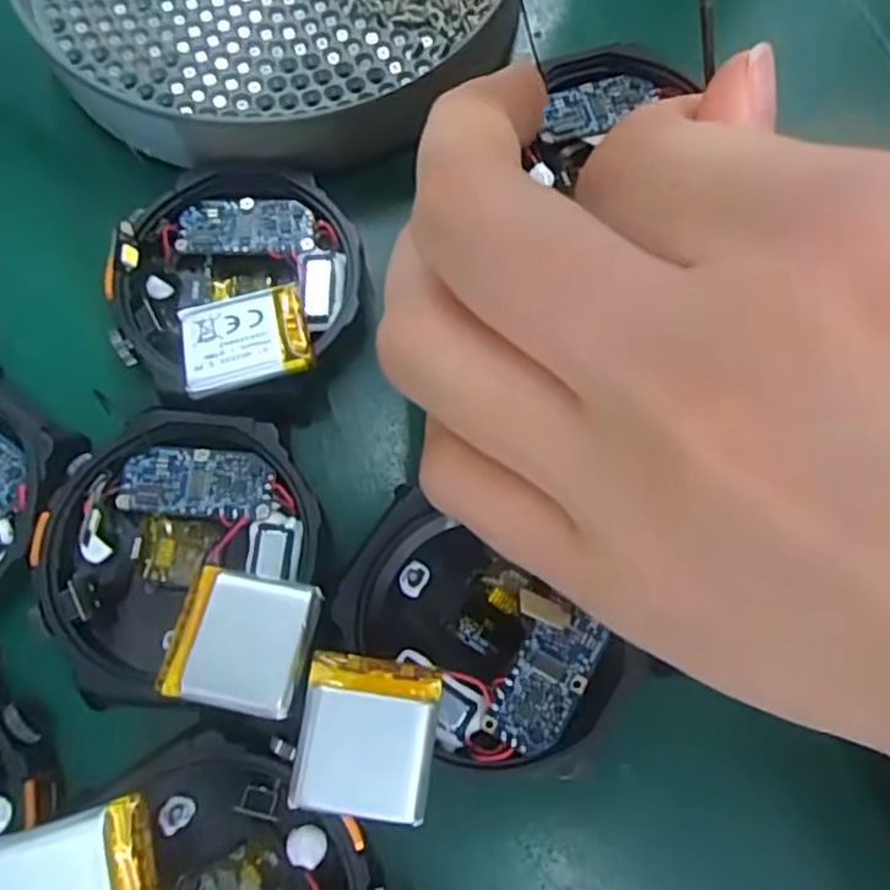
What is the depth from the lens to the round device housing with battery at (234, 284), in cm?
14.1
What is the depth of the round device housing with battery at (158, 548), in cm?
12.6
